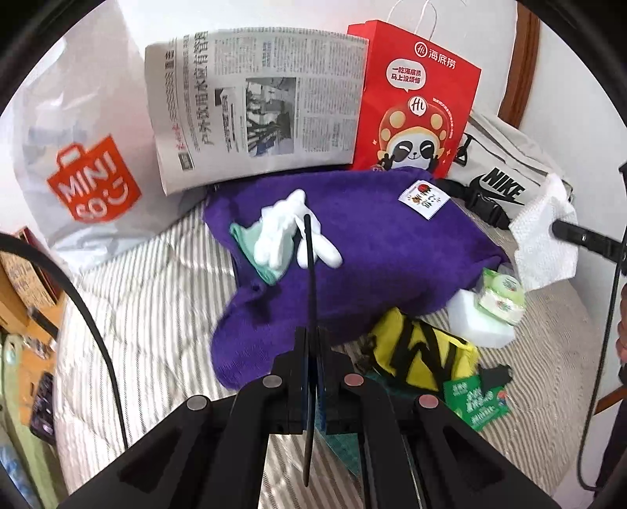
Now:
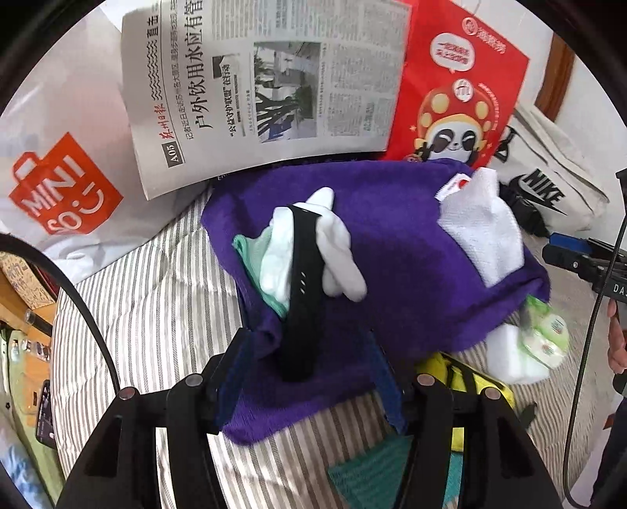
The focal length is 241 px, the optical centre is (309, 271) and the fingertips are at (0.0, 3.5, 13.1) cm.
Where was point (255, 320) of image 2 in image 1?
[247, 281]
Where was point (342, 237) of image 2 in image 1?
[315, 224]
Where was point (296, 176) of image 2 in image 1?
[278, 183]
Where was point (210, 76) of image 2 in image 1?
[212, 104]
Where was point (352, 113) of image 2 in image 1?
[322, 132]
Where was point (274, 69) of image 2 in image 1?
[261, 99]
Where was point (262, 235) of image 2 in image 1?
[252, 225]
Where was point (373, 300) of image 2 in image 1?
[345, 272]
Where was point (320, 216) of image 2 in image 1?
[296, 208]
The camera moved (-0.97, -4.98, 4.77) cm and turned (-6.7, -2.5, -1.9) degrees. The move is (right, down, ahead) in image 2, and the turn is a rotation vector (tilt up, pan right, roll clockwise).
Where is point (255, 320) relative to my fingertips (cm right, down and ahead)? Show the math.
In image 1: (247, 281)
Lens distortion: small
Corrected for the turn = (247, 281) rotated by (6.7, 2.5, 1.9) degrees = (258, 251)
Parallax in y = 251 − 320 = -69 px
Pixels from centre = 251 − 271 = -20 px
Depth = (focal length × move down − pixels from centre × move ahead) ÷ parallax = (241 × (-4.98) − (-20) × 4.77) ÷ (-69) = (-1200.18 − (-95.4)) ÷ (-69) = -1104.78 ÷ (-69) = 16.0 cm
Right of the camera ≈ -3.7 cm
Down from the camera ≈ 3.3 cm
From the fingertips = (right, down, depth) − fingertips = (-3.7, 3.3, 16.0) − (0.0, 3.5, 13.1) = (-3.7, -0.2, 2.9) cm
Would closing now pinch that exact spot? no
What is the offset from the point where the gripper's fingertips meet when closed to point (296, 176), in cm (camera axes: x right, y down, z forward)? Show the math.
In image 1: (278, 183)
Lens distortion: small
Corrected for the turn = (278, 183) rotated by (6.7, 2.5, 1.9) degrees = (291, 149)
Parallax in y = 149 − 176 = -27 px
Pixels from centre = 149 − 271 = -122 px
Depth = (focal length × move down − pixels from centre × move ahead) ÷ parallax = (241 × (-4.98) − (-122) × 4.77) ÷ (-27) = (-1200.18 − (-581.94)) ÷ (-27) = -618.24 ÷ (-27) = 22.9 cm
Right of the camera ≈ -1.4 cm
Down from the camera ≈ -9.6 cm
From the fingertips = (right, down, depth) − fingertips = (-1.4, -9.6, 22.9) − (0.0, 3.5, 13.1) = (-1.4, -13.1, 9.8) cm
Would closing now pinch that exact spot? no
